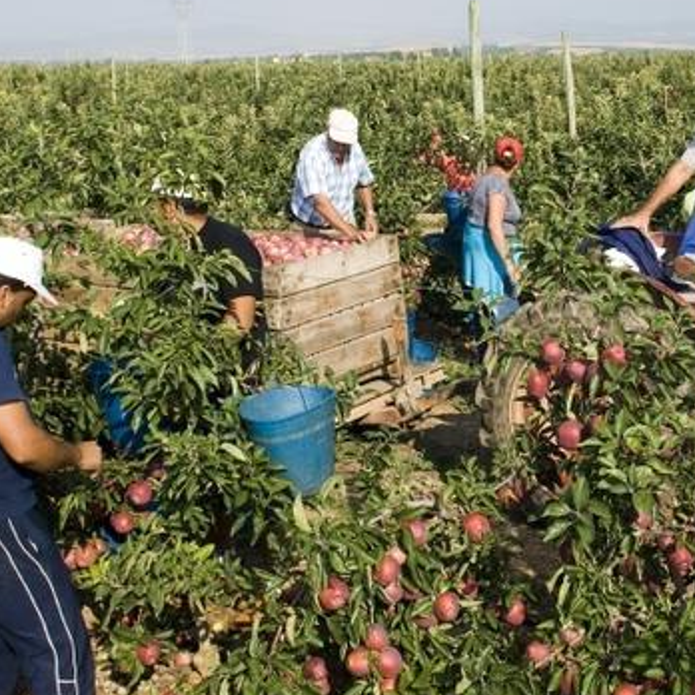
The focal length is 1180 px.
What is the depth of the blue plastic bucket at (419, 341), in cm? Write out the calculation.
Edge pixels: (415, 311), (420, 366)
Real size ~ 33.4 cm
Size in the image = sqrt((420 - 415)**2 + (366 - 311)**2) = 55 px
Depth = focal length * real size / size in the image = 1180 * 33.4 / 55 = 716.6 cm
